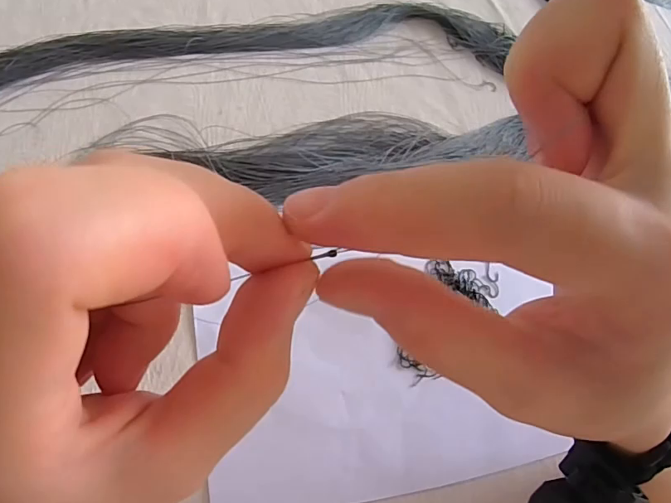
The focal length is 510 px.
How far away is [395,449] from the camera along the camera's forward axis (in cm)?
27.7

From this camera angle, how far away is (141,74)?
31.4 cm

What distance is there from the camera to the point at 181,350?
26.5cm

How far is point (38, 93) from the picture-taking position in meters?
0.288

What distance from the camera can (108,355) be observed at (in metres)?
0.107

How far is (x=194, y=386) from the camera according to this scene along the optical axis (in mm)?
104
